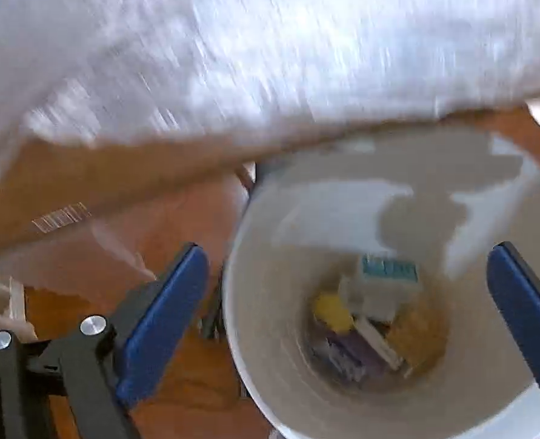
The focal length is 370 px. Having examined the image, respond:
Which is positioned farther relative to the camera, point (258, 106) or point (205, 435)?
point (205, 435)

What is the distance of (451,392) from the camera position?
0.315 metres

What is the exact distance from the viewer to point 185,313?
107 mm

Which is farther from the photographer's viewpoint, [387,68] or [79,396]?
[387,68]

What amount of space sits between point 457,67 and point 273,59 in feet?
0.305

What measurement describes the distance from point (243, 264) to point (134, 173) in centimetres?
11.3

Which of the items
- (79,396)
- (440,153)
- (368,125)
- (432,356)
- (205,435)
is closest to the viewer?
(79,396)

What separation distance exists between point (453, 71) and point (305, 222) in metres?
0.186

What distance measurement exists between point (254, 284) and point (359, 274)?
0.627ft

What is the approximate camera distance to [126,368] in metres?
0.073

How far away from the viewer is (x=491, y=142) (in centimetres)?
23.4

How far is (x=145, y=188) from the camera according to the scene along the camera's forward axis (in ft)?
0.477

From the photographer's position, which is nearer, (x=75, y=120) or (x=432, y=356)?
(x=75, y=120)

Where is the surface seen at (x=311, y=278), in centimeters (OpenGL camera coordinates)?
(4.2, -6.3, -39.4)

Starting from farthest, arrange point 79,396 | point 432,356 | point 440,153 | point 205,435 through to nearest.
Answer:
point 205,435 > point 432,356 > point 440,153 > point 79,396

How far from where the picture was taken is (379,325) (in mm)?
428

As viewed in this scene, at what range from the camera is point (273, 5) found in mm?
183

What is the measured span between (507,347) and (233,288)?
25.7 cm

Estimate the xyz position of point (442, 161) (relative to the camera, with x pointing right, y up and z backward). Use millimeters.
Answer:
(135, 43, -267)

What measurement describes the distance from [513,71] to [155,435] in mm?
885

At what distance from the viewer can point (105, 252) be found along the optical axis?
2.378ft

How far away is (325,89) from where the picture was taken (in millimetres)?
157

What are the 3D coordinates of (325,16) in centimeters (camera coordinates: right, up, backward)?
(2.7, 10.8, -17.7)
